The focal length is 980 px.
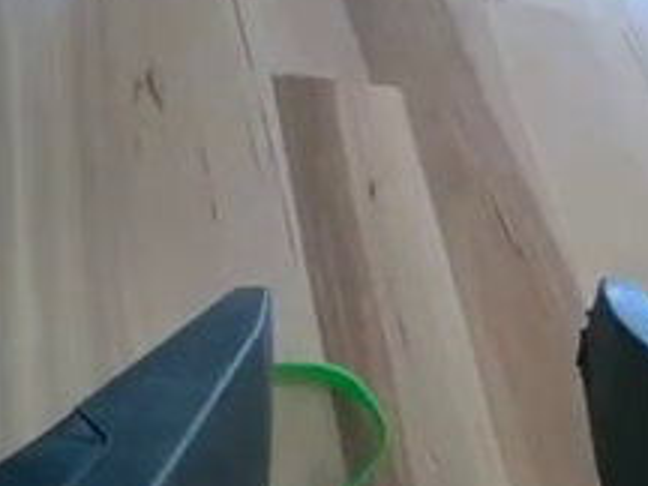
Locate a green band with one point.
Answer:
[328, 451]

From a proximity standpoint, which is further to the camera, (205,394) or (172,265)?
(172,265)

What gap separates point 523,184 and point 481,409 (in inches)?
3.24

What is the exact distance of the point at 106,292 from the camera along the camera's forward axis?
0.775 ft

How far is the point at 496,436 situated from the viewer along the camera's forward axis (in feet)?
0.84

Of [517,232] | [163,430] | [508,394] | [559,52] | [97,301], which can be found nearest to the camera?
[163,430]

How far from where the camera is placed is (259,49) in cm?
29.7

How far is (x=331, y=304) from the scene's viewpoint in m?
0.26

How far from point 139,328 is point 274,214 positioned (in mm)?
52

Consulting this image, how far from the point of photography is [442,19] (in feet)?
1.11

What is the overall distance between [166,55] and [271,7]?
0.04 metres

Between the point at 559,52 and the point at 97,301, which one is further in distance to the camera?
the point at 559,52

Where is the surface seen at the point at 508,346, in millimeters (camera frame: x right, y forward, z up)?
(51, 272, -28)

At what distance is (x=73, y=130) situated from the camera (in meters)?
0.26

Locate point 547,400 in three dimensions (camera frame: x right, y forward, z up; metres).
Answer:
(0.061, 0.267, -0.042)

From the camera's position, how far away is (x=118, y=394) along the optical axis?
78 millimetres

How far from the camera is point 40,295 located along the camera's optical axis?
0.23 meters
